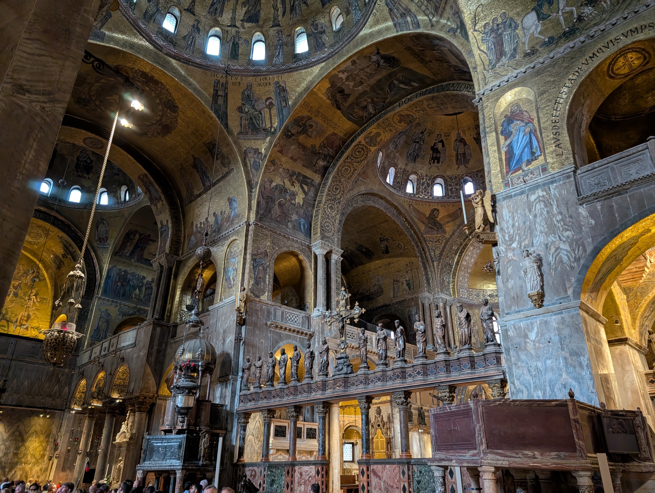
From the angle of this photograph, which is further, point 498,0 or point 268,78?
point 268,78

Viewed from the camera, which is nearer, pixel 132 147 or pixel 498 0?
pixel 498 0

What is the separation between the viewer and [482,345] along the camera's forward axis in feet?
69.2

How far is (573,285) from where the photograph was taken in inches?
319

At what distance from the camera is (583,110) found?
965 cm

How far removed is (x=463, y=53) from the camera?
11.7 m

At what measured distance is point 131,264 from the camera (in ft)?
79.6

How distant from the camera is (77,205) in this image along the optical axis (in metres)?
23.3

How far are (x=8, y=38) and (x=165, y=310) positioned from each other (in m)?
17.7

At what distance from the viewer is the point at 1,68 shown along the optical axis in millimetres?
1707

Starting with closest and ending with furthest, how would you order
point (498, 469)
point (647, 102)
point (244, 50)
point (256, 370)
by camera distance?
point (498, 469) → point (647, 102) → point (256, 370) → point (244, 50)

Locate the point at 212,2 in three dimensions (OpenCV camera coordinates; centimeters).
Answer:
(-415, -885, 1681)

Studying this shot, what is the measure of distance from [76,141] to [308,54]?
966 centimetres

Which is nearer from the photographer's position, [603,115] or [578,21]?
[578,21]

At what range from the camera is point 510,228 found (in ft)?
30.9

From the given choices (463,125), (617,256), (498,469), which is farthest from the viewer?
(463,125)

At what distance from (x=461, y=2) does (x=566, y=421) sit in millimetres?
10335

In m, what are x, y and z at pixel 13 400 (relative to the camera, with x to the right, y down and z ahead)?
(-13.42, 6.58, 19.80)

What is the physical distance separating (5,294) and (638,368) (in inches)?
478

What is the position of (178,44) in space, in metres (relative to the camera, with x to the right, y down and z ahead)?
(-5.16, -6.99, 16.06)

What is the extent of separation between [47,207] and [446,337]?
2002cm

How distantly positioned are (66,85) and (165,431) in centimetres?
1200

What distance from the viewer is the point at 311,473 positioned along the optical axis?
36.2ft
